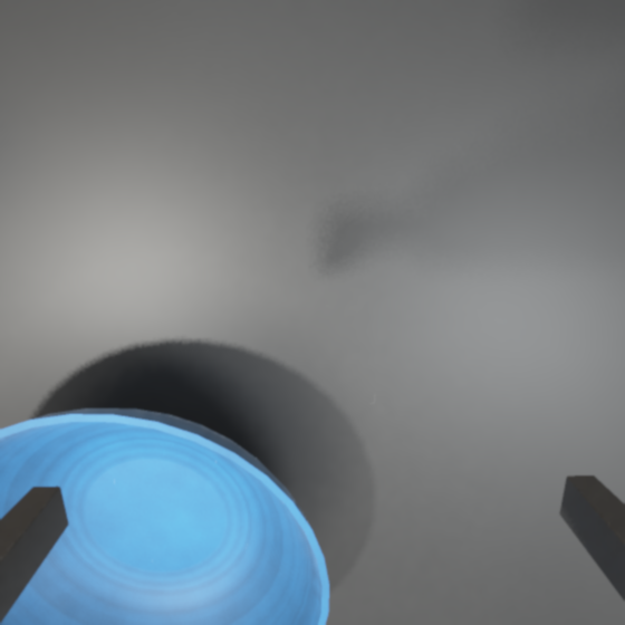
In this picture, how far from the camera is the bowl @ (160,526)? 9 inches or so.
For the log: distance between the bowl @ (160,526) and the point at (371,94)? Estimated: 9 inches.
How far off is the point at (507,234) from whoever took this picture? Estimated at 7 inches.
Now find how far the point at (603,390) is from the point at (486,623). About 6 inches, straight-line.
